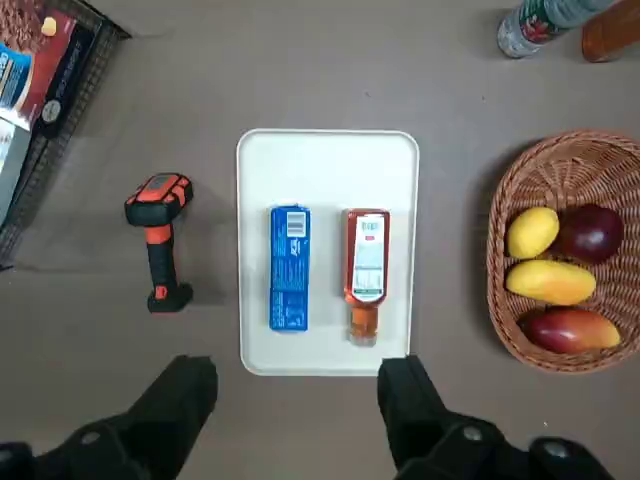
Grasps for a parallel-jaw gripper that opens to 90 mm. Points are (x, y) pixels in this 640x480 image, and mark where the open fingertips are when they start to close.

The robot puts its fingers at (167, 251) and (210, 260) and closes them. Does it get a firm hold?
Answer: No

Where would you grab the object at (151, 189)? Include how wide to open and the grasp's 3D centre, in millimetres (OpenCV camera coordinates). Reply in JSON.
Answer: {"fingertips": [[138, 235], [186, 245]], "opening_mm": 66, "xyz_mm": [-215, -5, 516]}

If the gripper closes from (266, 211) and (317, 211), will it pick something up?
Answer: No

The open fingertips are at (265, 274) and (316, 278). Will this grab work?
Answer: Yes

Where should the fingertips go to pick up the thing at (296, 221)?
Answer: [[267, 265], [316, 266]]

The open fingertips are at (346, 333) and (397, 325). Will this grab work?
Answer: No

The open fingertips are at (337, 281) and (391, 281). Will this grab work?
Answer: Yes

